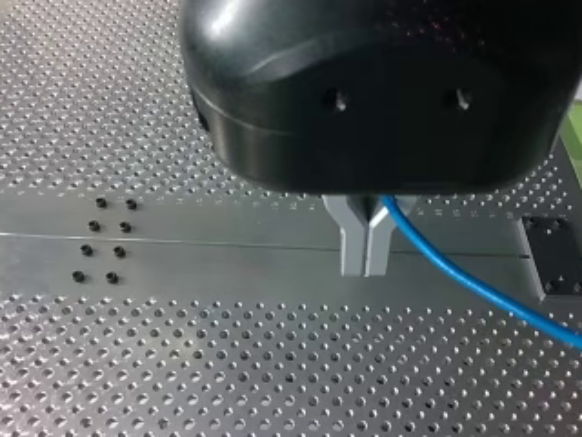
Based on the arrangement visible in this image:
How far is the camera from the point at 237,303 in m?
0.52

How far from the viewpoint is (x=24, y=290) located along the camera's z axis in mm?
517

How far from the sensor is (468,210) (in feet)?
1.97

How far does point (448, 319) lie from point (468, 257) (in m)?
0.08

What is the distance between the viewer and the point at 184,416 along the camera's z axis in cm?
44.9

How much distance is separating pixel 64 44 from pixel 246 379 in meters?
0.53

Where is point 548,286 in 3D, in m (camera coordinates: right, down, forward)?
(0.255, 0.067, 0.533)

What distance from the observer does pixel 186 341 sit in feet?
1.61

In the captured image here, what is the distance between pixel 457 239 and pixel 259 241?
0.21 meters

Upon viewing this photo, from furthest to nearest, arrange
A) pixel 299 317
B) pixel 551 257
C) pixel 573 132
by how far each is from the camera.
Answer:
1. pixel 573 132
2. pixel 551 257
3. pixel 299 317

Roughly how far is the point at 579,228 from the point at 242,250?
1.200ft

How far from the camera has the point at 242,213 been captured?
1.917 ft

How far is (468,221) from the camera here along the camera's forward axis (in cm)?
59.1

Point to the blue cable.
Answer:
(499, 299)

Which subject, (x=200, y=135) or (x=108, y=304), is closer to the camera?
(x=108, y=304)

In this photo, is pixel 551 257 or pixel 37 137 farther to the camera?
pixel 37 137

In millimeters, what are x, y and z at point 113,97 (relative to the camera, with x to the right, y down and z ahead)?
(-214, -146, 691)

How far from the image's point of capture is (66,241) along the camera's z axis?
0.55 m
